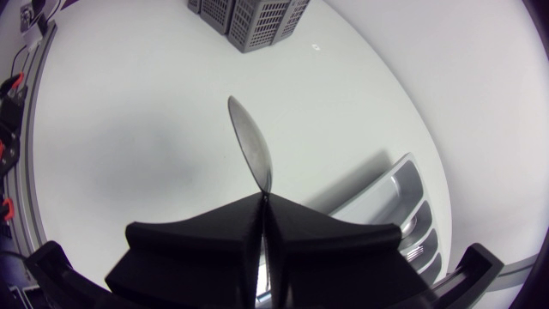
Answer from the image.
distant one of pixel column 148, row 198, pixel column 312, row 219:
pixel column 148, row 198
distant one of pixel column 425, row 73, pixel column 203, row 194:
pixel column 425, row 73
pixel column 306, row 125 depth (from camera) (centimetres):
30
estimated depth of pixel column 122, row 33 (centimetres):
27
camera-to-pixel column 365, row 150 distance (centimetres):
32
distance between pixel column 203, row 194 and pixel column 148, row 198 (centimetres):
7
